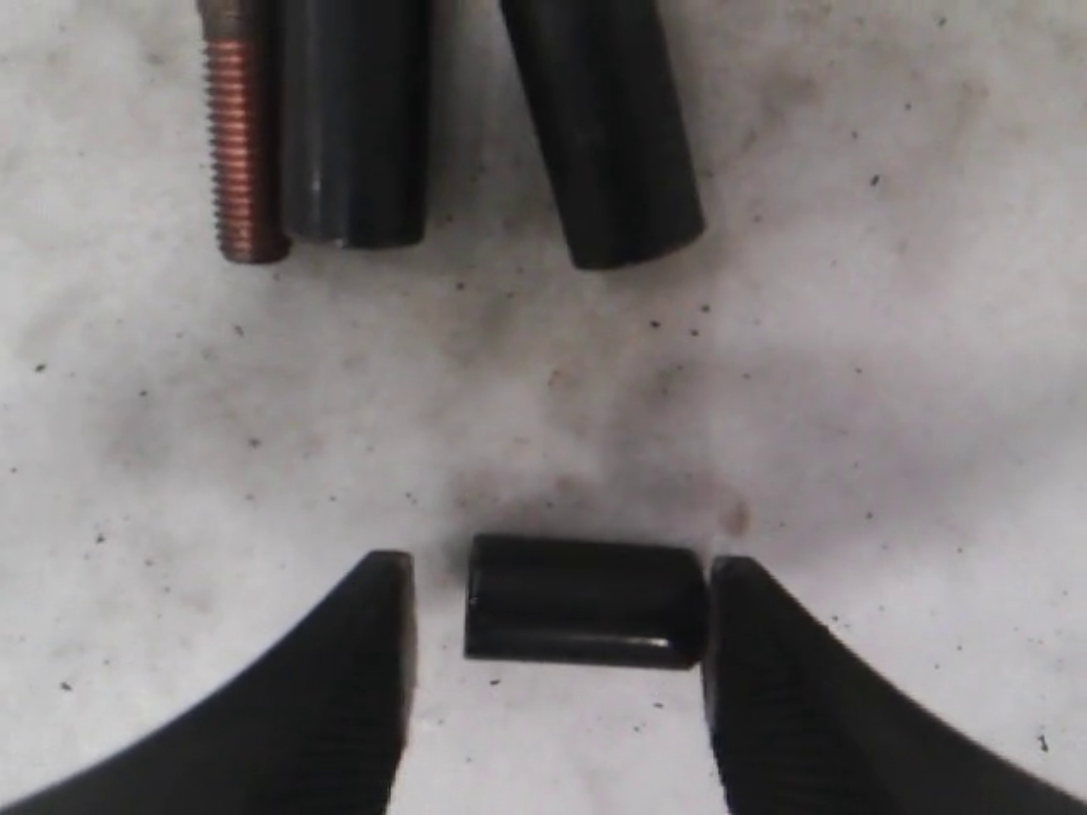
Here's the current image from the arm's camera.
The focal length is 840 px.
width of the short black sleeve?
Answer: 18 mm
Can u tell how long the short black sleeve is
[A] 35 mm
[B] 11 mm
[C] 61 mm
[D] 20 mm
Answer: [A]
